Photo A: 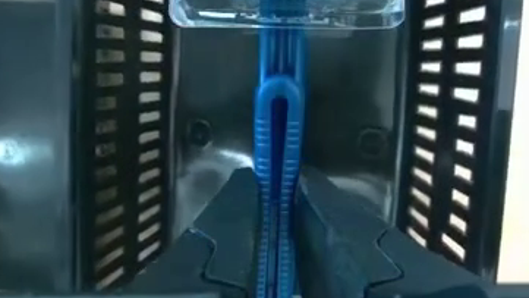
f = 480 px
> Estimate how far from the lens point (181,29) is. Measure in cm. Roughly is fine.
17
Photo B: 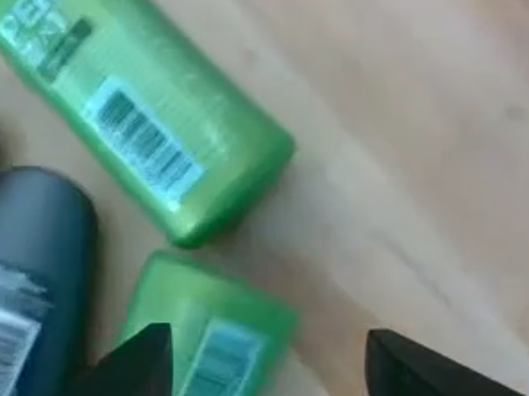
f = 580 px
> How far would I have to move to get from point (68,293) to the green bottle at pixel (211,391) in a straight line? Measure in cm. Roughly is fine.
4
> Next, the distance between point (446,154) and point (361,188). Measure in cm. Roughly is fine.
2
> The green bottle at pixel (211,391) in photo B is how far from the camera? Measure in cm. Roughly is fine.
12
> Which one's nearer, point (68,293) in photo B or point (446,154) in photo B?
point (68,293) in photo B
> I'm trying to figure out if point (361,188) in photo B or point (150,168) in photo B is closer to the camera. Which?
point (150,168) in photo B
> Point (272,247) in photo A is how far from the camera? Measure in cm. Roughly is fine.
9
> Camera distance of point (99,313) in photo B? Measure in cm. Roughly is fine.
15
